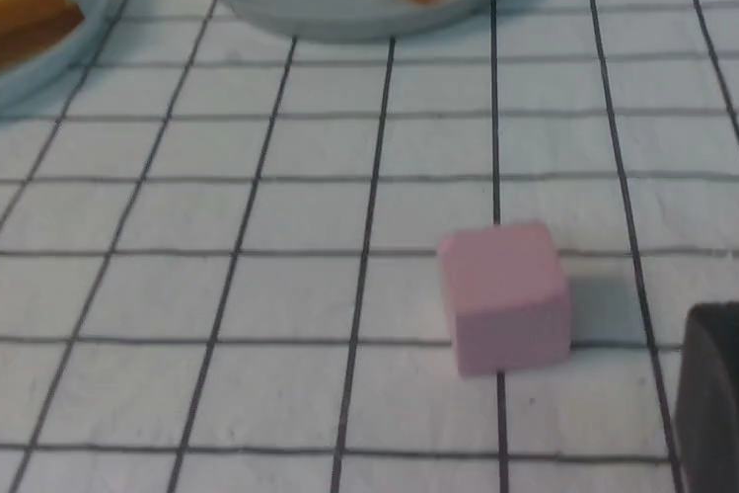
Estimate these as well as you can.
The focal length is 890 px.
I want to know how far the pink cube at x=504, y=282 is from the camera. Its depth is about 26.5 centimeters.
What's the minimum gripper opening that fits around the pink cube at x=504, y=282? 3.6 centimeters, roughly.
